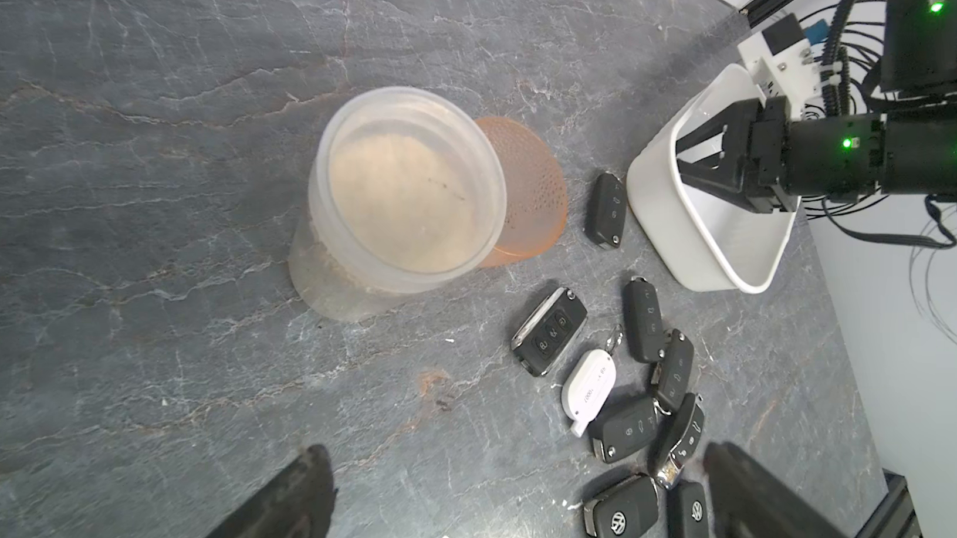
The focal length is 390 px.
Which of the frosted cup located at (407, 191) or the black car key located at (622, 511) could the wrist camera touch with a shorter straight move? The frosted cup
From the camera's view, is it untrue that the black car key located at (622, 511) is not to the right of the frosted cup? Yes
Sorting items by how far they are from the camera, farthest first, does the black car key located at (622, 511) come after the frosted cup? No
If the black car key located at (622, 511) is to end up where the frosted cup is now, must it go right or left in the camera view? Left
